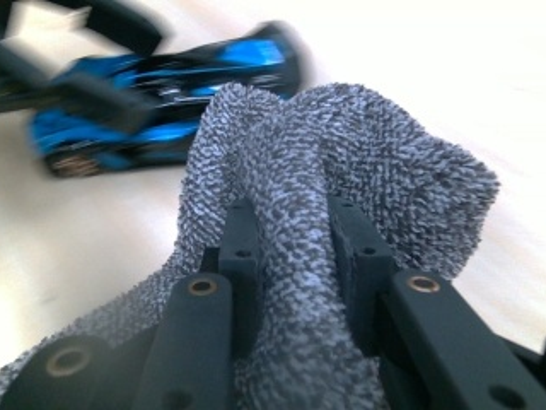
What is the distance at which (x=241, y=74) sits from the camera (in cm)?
18.5

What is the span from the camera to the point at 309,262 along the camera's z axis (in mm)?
69

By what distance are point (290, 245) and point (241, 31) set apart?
21.2 centimetres

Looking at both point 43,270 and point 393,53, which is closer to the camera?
point 43,270

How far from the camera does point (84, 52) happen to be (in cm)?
24.2

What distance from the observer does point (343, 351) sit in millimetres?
61

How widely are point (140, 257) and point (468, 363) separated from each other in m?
0.153

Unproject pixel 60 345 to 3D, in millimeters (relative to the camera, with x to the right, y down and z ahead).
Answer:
(-32, 21, 54)

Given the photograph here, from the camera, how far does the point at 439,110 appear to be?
0.672 feet

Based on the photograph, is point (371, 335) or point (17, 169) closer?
point (371, 335)

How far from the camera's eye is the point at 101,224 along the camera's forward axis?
0.182m

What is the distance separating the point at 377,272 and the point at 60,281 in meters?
0.159

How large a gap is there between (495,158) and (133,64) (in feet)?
0.627

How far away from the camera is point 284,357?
6.1 cm

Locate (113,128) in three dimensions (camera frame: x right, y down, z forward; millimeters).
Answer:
(-71, -34, 161)

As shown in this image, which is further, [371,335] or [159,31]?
[159,31]

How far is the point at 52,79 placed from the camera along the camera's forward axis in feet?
0.450

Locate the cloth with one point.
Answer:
(381, 161)
